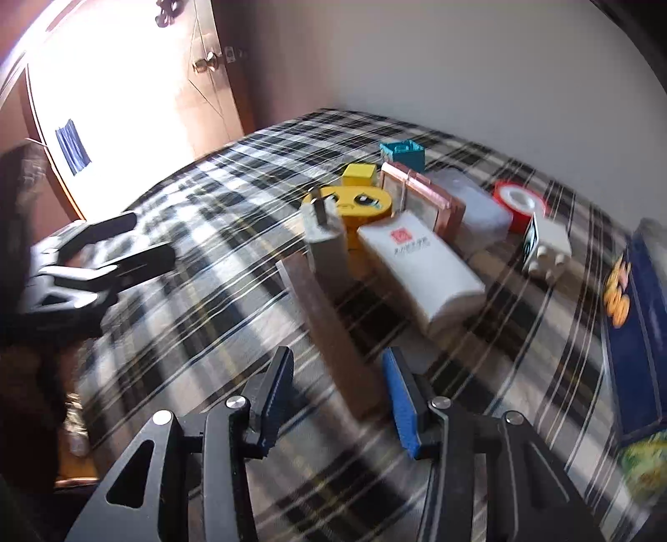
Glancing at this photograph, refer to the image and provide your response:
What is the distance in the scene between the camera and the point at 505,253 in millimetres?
168

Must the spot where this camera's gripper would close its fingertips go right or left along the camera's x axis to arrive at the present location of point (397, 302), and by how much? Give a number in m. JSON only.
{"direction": "right", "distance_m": 0.036}

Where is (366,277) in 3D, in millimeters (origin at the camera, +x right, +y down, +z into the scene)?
(20, -7, 167)

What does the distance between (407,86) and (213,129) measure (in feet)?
2.315

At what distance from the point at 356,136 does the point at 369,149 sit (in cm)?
6.5

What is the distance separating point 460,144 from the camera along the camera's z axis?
0.308m

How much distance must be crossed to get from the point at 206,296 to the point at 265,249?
0.059 meters

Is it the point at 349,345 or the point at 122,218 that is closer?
the point at 349,345

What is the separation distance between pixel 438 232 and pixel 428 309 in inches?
2.47

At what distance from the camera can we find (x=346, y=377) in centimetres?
11.0

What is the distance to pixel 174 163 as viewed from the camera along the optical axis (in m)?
1.033

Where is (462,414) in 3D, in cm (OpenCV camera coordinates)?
(4.0, 4.0, 6.7)

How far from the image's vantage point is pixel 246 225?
0.220m

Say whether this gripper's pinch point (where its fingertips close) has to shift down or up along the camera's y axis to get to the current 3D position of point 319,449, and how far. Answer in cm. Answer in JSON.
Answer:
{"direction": "down", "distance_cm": 4.0}

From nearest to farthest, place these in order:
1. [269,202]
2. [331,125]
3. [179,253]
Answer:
[179,253]
[269,202]
[331,125]

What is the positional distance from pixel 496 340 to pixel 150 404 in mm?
219

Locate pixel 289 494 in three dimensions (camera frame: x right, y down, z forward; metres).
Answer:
(-0.022, 0.098, 0.090)

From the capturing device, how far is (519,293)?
0.144 metres

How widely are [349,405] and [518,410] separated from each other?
0.092 meters

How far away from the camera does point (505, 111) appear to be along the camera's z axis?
24.4 centimetres

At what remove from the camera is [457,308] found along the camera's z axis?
0.120 m

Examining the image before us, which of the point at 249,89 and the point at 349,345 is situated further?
the point at 249,89

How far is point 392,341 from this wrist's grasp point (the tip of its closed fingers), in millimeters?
32

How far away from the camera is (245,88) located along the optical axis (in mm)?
521

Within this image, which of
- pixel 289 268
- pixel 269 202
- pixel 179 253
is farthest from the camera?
pixel 269 202

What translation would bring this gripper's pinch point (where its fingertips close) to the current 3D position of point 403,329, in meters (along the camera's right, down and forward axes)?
(0.037, -0.013, 0.011)

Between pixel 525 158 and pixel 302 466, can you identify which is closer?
pixel 302 466
